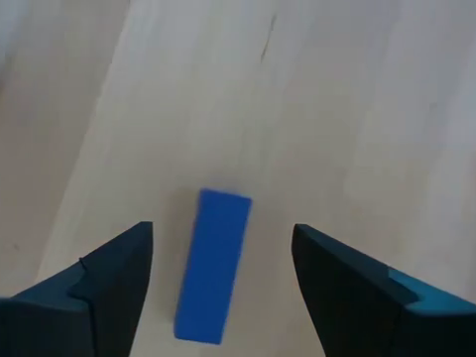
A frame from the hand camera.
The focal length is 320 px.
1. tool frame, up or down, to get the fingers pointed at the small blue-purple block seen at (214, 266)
You'd move down.
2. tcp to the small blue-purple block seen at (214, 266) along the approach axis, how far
0.04 m or so.
